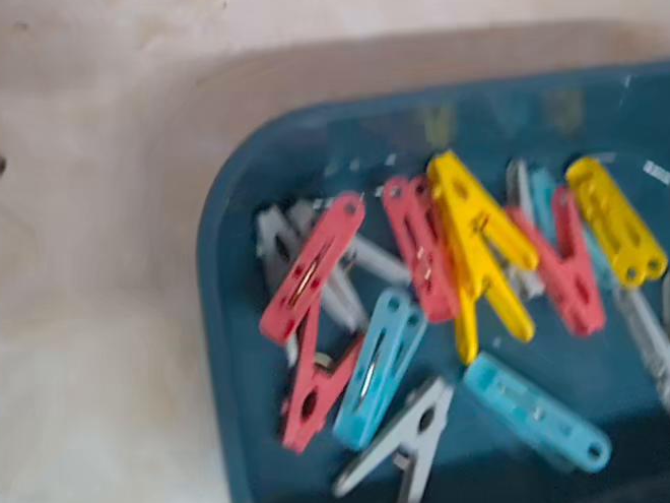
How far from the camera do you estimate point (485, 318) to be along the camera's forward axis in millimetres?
294

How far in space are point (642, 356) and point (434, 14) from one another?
0.171 meters

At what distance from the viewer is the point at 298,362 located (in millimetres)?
262

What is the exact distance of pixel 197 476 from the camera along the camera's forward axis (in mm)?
261

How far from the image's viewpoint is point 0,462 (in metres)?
0.247

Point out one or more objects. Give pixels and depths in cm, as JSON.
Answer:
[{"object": "grey clothespin", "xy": [407, 443], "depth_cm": 26.5}]

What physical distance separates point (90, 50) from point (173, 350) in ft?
0.408

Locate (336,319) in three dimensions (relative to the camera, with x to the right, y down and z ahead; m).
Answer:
(0.000, 0.024, 0.274)

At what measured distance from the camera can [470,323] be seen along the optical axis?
0.279 meters

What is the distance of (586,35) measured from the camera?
0.343m

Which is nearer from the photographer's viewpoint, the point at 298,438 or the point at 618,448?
the point at 298,438

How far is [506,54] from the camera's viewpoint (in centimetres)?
33.0

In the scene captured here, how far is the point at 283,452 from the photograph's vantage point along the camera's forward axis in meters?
0.264

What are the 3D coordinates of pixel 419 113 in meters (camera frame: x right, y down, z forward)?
(0.030, -0.048, 0.245)

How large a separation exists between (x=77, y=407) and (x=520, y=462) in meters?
0.172

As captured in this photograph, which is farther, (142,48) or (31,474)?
(142,48)

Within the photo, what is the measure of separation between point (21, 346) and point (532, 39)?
263 millimetres

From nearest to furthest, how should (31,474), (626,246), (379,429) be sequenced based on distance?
1. (31,474)
2. (379,429)
3. (626,246)
